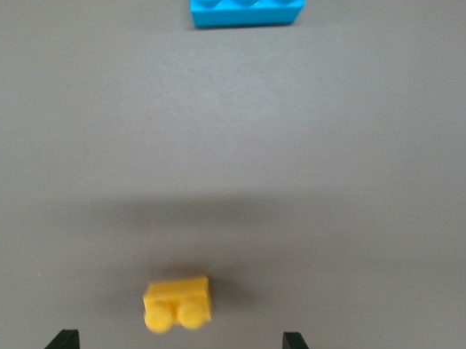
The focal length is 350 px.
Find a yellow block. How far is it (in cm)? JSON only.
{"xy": [177, 303], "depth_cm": 33.5}
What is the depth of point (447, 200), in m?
0.344
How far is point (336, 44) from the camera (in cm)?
31.8
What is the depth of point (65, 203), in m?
0.354
